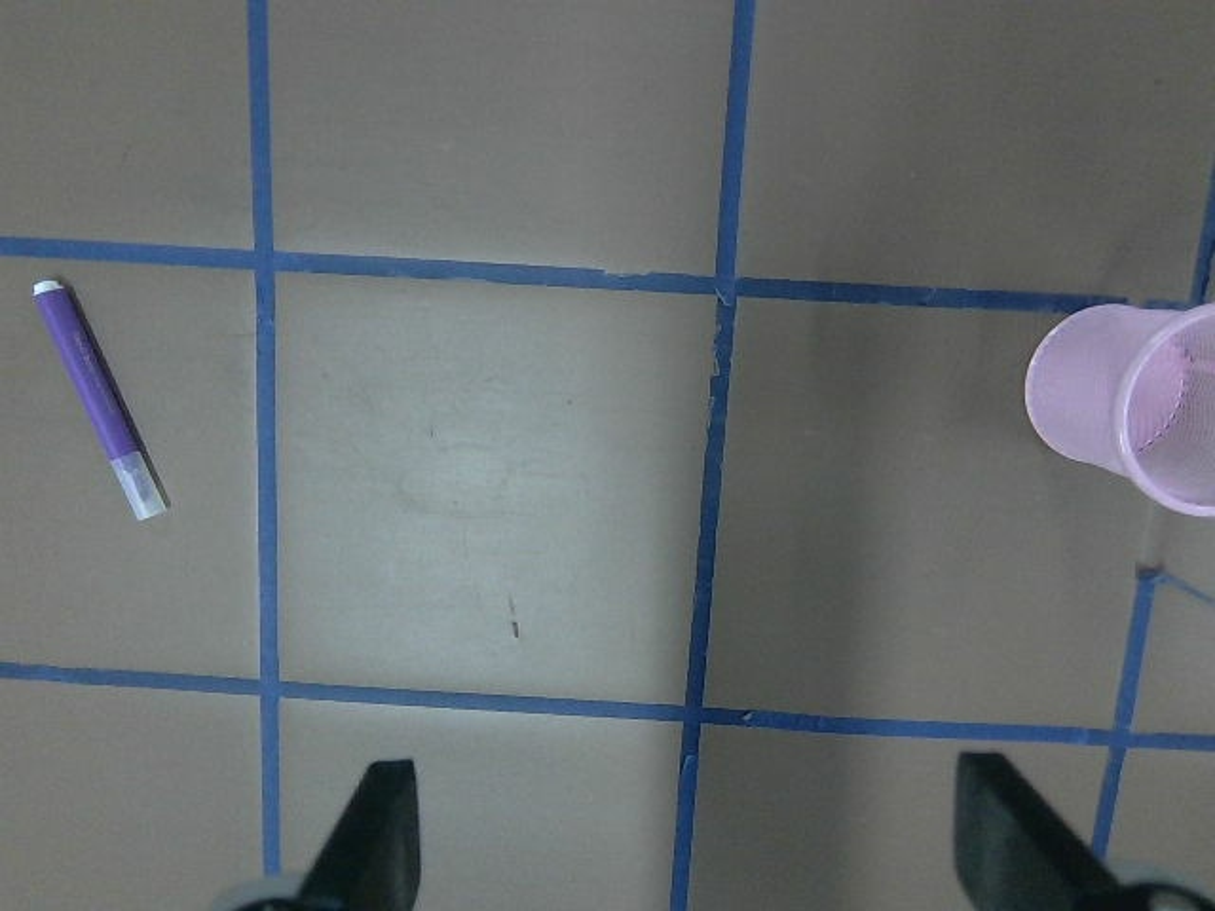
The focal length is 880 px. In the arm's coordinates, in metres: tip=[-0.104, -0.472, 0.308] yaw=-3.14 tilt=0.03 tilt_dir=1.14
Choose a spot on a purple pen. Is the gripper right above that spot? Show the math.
Purple pen: at (52, 298)
Spot straight below the gripper: (648, 480)
Offset right in the picture ≈ -0.307 m
Offset up in the picture ≈ 0.102 m
Picture right, in the arm's axes = (cos(yaw), sin(yaw)) = (cos(-3.14), sin(-3.14)) = (-1.000, -0.002)
Picture up, in the arm's axes = (-sin(yaw), cos(yaw)) = (0.002, -1.000)
Move = offset right · picture right + offset up · picture up = -0.307 · (-1.000, -0.002) + 0.102 · (0.002, -1.000) = (0.307, -0.101) m
Target = tip + move = (-0.104, -0.472) + (0.307, -0.101) = (0.203, -0.573) m
Distance to move = √(0.307² + (-0.101)²) = 0.323 m
Lined up (within 0.02 m)? 0.323 ≥ 0.02, so no
